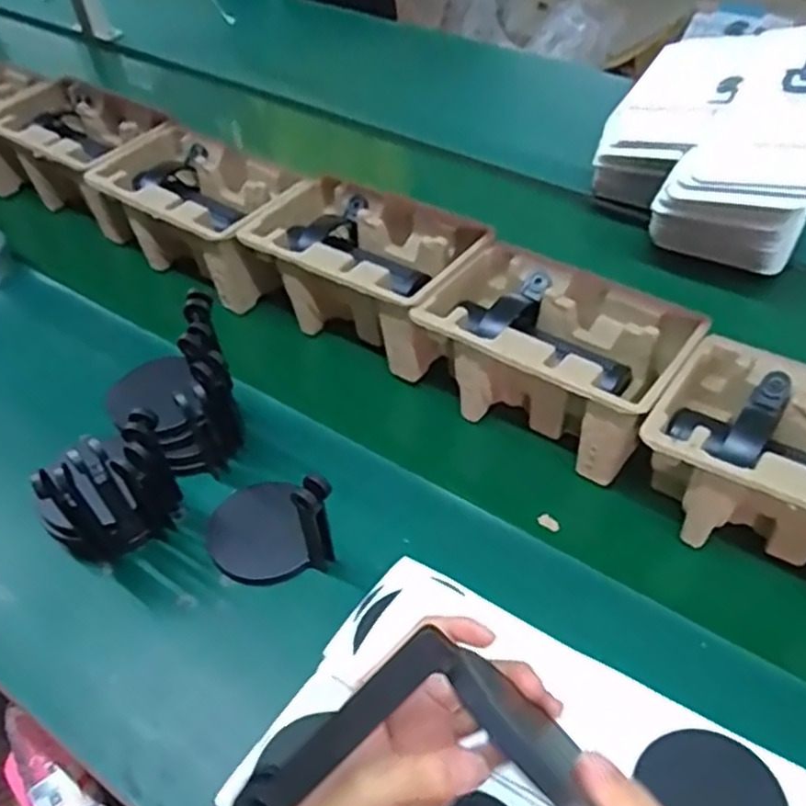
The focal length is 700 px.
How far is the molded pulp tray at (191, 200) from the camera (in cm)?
81.1
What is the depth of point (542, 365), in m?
0.598
